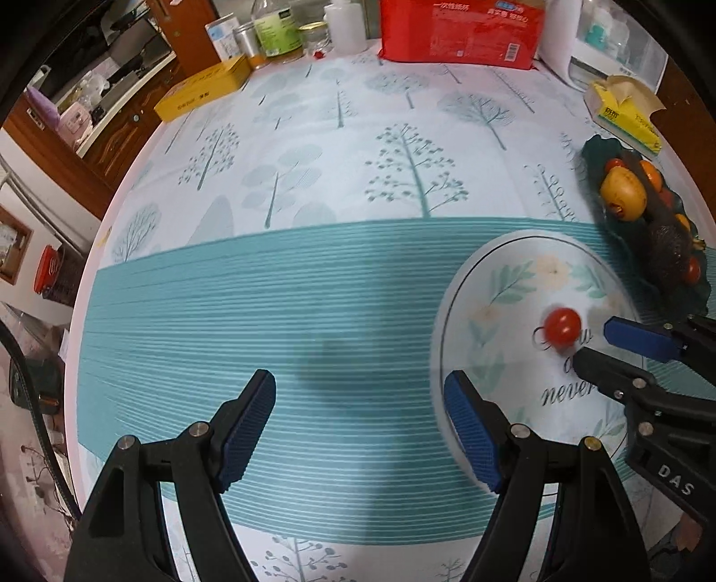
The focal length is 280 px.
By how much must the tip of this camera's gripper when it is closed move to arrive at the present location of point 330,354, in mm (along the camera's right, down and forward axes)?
(-16, -3, 40)

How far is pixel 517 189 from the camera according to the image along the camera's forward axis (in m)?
0.195

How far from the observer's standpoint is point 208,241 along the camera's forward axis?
0.709ft

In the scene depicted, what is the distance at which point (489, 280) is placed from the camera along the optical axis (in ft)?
0.566

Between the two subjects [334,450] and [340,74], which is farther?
[340,74]

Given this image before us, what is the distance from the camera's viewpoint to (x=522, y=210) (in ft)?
0.614

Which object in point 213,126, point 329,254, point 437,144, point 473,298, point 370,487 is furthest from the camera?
point 213,126

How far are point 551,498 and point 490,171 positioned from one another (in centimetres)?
26.6

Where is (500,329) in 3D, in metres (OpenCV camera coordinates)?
(0.093, 0.017, 0.161)

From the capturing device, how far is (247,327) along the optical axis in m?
0.183

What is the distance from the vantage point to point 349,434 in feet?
0.501

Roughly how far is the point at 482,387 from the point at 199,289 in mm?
222

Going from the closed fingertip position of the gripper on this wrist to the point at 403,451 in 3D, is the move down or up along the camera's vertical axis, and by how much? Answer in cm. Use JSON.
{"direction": "down", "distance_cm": 5.3}

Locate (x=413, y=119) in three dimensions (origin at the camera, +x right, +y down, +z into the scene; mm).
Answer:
(60, -193, 238)

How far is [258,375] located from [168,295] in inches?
6.53

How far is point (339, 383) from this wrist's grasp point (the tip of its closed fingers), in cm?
3.7

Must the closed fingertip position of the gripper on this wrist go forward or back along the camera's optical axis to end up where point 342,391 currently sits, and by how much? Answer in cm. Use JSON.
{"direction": "forward", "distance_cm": 3.1}

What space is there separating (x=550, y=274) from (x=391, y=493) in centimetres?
18.6

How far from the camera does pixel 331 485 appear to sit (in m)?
0.143

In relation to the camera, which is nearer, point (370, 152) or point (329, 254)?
point (329, 254)

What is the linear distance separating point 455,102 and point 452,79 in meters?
0.078

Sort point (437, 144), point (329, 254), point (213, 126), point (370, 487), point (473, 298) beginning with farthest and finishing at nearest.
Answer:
point (213, 126), point (437, 144), point (329, 254), point (473, 298), point (370, 487)

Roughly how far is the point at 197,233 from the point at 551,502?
364 millimetres

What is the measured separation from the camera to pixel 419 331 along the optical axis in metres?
0.168

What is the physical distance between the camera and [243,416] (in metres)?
0.081

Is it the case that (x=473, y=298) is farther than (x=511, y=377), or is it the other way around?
(x=473, y=298)

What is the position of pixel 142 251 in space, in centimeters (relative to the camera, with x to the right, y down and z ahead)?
(-23.4, -5.7, 23.0)
